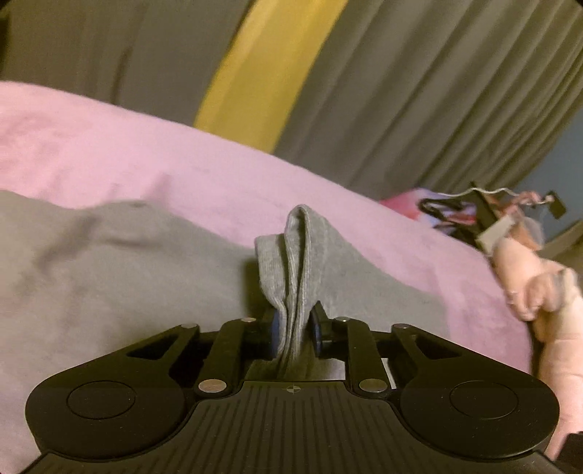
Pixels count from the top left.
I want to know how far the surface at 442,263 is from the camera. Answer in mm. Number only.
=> 480
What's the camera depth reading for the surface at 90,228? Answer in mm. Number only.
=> 178
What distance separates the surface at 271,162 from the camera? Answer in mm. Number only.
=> 420
